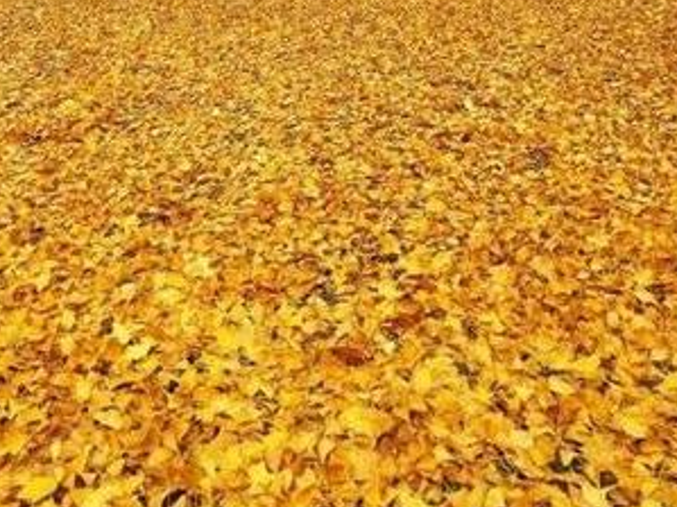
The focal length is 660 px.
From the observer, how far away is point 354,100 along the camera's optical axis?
5.57m

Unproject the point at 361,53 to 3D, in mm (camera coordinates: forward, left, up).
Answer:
(6707, -239, 2114)

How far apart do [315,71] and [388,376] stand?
4.07 metres

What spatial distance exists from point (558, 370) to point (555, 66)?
13.0ft

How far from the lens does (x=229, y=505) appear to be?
2.46 metres

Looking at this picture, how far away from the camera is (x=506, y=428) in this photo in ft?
8.78

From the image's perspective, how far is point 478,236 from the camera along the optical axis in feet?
12.4

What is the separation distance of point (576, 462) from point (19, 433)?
221cm

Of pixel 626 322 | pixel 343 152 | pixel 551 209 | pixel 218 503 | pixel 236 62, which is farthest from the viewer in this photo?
pixel 236 62

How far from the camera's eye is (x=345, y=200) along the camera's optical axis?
419 cm

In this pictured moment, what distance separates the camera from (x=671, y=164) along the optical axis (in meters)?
4.33

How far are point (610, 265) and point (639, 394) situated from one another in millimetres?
887

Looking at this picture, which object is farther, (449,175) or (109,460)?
(449,175)

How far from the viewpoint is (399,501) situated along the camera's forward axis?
2454 mm

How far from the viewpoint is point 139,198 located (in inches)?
170

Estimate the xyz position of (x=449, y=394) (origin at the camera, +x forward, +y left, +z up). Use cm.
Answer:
(283, -46, -58)

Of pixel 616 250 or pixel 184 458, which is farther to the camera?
pixel 616 250

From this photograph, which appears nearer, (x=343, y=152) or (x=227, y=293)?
(x=227, y=293)

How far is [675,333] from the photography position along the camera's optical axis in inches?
120

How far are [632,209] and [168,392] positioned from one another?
2814 mm

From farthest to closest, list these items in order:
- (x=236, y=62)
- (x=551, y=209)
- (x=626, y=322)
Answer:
(x=236, y=62), (x=551, y=209), (x=626, y=322)

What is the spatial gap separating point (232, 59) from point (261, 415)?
15.6 feet

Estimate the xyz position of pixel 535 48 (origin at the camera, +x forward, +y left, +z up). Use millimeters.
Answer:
(6512, -1997, 2090)
